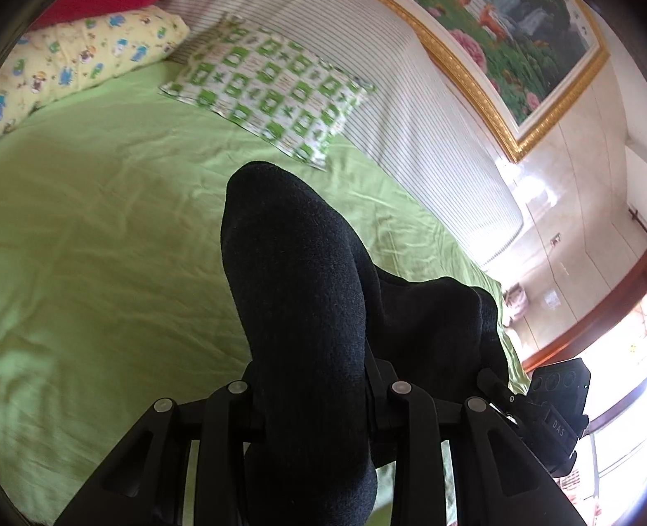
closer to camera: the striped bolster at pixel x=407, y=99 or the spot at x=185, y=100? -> spot at x=185, y=100
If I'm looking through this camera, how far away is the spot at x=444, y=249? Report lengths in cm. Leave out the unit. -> 65.3
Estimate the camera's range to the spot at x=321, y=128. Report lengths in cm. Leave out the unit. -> 43.3
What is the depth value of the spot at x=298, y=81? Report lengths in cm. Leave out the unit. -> 38.2
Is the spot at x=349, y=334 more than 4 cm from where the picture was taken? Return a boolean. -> True
